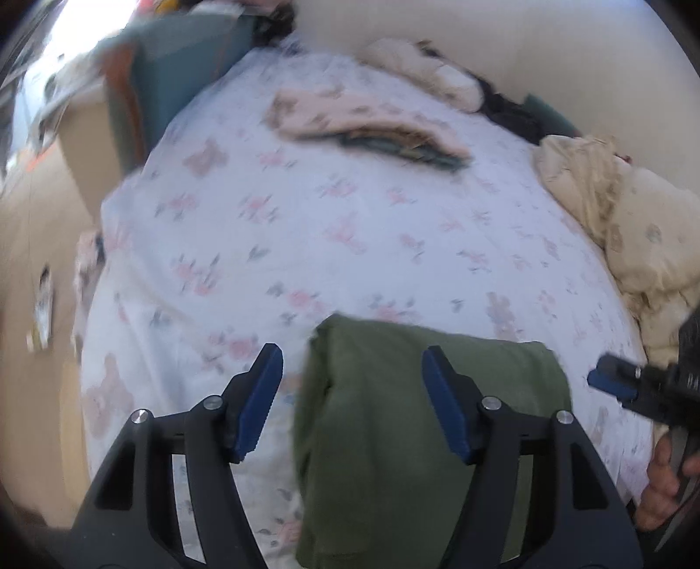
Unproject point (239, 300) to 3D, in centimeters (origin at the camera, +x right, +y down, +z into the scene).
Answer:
(-9.9, 1.8, 22.5)

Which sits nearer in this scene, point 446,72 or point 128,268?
point 128,268

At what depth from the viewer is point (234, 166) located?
1.048ft

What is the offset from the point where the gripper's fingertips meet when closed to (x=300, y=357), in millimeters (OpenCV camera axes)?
(-42, 29, 84)

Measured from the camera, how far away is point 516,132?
34.65 inches

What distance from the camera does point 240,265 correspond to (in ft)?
0.804

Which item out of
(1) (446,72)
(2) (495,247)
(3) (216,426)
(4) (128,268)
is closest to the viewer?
(3) (216,426)

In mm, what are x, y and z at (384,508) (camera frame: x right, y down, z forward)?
(20, 137, 118)

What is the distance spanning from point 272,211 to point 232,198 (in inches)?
2.15

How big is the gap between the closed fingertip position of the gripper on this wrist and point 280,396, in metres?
0.097

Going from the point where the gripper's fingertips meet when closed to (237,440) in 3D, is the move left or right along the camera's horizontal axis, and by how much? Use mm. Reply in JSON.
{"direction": "left", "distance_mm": 31}

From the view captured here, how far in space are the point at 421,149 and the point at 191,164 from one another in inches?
14.65

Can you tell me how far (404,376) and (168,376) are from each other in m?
0.176

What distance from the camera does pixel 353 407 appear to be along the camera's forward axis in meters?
0.152

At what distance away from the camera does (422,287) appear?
0.976 ft

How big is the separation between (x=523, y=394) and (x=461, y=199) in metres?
0.344

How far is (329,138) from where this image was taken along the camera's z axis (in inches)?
15.61

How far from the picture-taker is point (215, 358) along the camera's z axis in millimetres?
190

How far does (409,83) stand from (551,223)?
815 mm

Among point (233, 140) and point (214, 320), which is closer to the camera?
point (214, 320)

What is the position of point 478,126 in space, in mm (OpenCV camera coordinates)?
(462, -556, 781)

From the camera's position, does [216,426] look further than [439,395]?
No

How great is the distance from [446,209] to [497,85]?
64.09 inches

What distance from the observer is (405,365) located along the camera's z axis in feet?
0.586

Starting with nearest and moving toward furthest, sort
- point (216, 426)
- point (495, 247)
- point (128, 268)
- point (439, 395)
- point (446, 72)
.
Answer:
point (216, 426) < point (439, 395) < point (128, 268) < point (495, 247) < point (446, 72)

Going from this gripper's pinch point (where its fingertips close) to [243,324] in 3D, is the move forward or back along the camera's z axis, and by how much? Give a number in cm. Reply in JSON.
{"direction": "forward", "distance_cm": 8.4}

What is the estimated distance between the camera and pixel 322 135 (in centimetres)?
39.4
